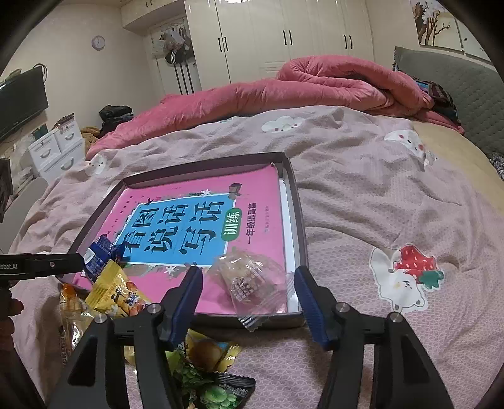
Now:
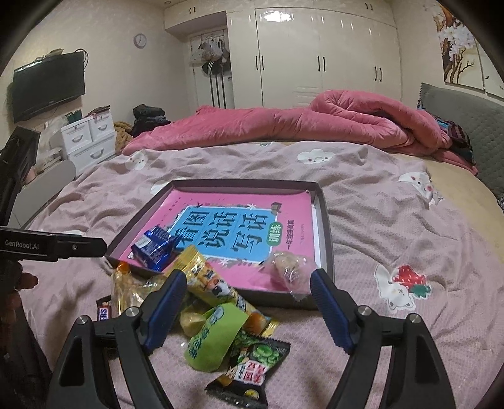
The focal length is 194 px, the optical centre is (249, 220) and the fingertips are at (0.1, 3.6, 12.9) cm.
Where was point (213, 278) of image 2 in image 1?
[136, 303]
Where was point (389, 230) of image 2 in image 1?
[381, 200]
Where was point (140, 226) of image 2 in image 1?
[91, 237]
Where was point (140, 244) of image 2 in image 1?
[86, 260]
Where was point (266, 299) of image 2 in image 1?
[217, 321]
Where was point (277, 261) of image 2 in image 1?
[223, 269]
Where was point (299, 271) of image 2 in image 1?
[254, 281]
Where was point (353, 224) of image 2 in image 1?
[334, 198]
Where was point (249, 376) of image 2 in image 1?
out of view
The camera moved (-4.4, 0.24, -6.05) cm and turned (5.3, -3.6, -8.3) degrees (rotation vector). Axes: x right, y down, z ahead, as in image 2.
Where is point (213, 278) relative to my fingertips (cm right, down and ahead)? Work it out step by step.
Same point in image 1: (136, 303)
Lens distortion: too large to triangulate
Estimated depth ≈ 16.4 cm
Right of the camera ≈ -3.2 cm
Down from the camera ≈ 5.1 cm
From the fingertips = (right, down, depth) - fingertips = (-3.2, 5.1, 16.4) - (0.1, 3.6, 12.9) = (-3.3, 1.5, 3.5) cm
Between the fingers? no
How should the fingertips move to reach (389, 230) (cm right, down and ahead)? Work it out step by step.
Same point in image 1: (381, 200)
Lens distortion: too large to triangulate
Estimated depth ≈ 24.3 cm
Right of the camera ≈ 21.6 cm
Down from the camera ≈ 1.5 cm
From the fingertips = (right, down, depth) - fingertips = (21.6, 1.5, 24.3) - (0.1, 3.6, 12.9) = (21.5, -2.1, 11.4) cm
Between the fingers? no
